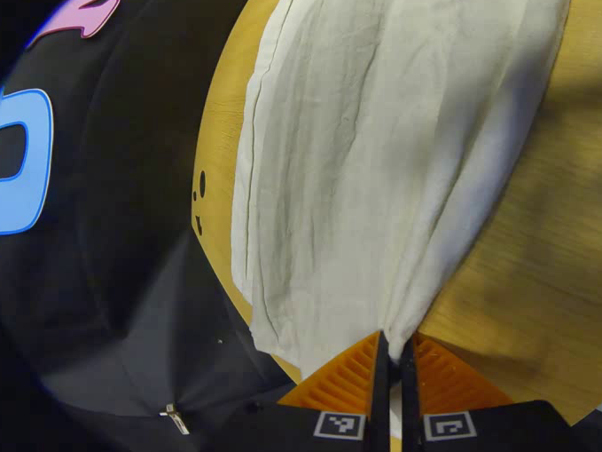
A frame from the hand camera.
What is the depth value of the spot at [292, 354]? Roughly 0.241 m.
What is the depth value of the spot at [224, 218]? Roughly 0.410 m.
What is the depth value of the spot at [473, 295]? Roughly 0.106 m.
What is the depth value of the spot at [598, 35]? Roughly 0.037 m.
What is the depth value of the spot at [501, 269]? Roughly 0.094 m.
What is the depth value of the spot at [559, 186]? Roughly 0.071 m.
